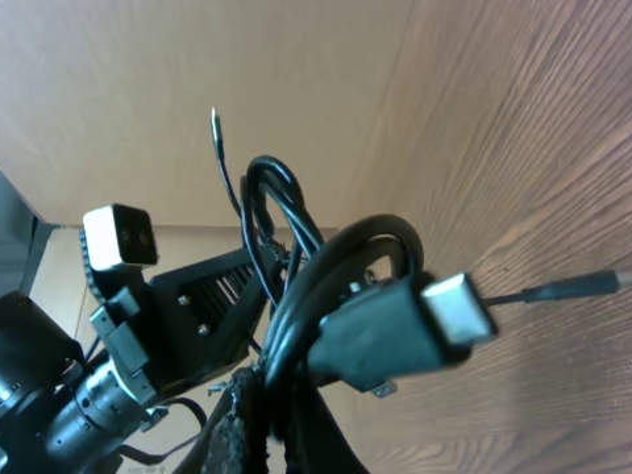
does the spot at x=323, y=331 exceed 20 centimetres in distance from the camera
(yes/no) No.
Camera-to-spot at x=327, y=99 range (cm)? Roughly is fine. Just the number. 74
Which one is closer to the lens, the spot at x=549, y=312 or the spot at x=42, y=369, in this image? spot at x=42, y=369
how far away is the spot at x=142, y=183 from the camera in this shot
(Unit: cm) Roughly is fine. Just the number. 91
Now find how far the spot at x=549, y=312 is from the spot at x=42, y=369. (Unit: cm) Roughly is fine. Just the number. 37
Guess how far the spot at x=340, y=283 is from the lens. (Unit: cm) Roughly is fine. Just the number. 10
